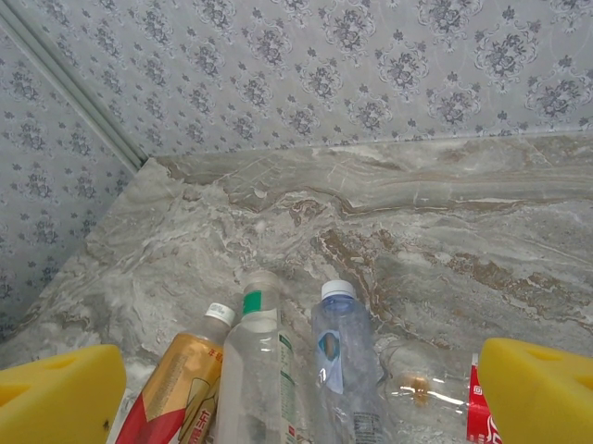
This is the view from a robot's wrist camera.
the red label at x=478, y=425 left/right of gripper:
Right
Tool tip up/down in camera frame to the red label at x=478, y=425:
Down
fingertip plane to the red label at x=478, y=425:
3.5 in
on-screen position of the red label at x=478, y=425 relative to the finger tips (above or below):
Below
